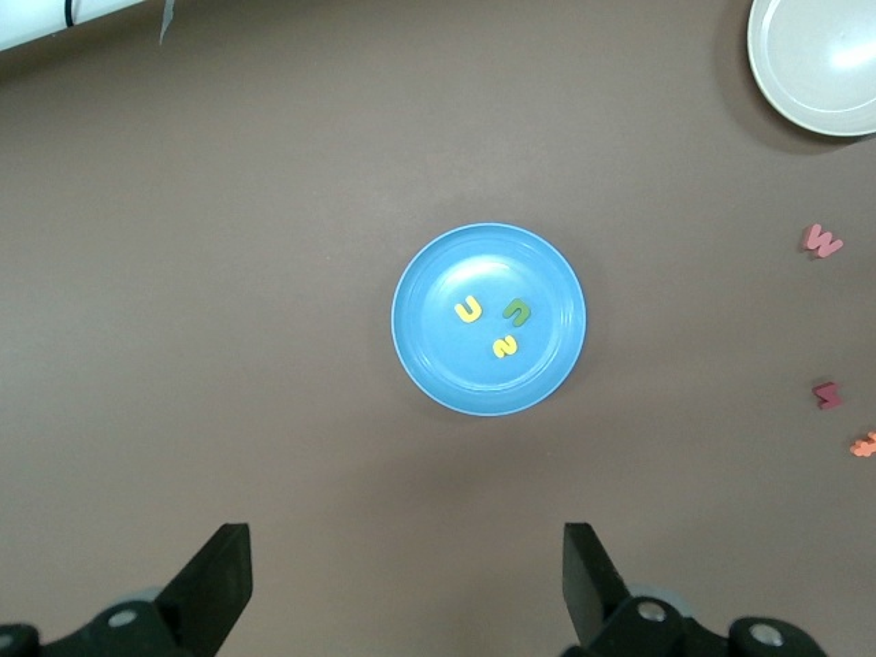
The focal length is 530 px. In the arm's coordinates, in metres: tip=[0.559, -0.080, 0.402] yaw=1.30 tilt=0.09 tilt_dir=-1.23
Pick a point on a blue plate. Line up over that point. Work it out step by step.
Blue plate: at (426, 344)
Going straight down, the gripper lands at: (460, 340)
Gap right in the image ≈ -0.036 m
Gap up in the image ≈ -0.004 m
Image right, in the arm's axes = (cos(yaw), sin(yaw)) = (cos(1.30), sin(1.30)) = (0.267, 0.964)
Image up, in the arm's axes = (-sin(yaw), cos(yaw)) = (-0.964, 0.267)
Move = gap right × image right + gap up × image up = -0.036 × (0.267, 0.964) + (-0.004) × (-0.964, 0.267) = (-0.006, -0.036) m
New position = tip + move = (0.559, -0.080) + (-0.006, -0.036) = (0.553, -0.116) m
Length of the move = √((-0.006)² + (-0.036)²) = 0.036 m
Lined up before the move (within 0.02 m)? 0.036 ≥ 0.02, so no
